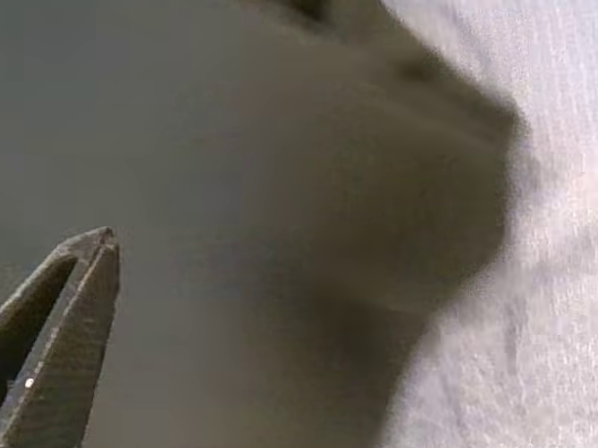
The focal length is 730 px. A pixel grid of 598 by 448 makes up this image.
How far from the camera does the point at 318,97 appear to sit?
290 mm

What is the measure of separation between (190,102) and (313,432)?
0.141 m

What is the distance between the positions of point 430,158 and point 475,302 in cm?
8.3

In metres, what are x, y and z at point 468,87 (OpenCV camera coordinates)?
(0.074, -0.058, 0.317)

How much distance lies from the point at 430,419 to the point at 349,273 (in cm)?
9.0

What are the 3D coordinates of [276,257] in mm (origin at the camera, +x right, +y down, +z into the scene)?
(-9, 14, 291)

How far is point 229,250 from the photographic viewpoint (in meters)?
0.292

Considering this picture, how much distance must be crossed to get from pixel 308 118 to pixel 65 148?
0.100m

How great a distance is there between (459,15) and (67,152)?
8.02 inches

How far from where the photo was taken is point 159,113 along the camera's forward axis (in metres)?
0.294

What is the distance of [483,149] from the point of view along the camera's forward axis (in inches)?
11.47

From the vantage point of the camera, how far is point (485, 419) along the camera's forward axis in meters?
0.326

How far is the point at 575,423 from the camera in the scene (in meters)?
0.317

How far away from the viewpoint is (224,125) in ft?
0.959

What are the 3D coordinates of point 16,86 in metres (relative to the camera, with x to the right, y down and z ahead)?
(-0.114, -0.055, 0.300)

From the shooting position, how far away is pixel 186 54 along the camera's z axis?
0.290 metres

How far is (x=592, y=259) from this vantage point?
1.077 feet

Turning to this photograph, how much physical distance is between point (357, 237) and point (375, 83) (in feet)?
0.202
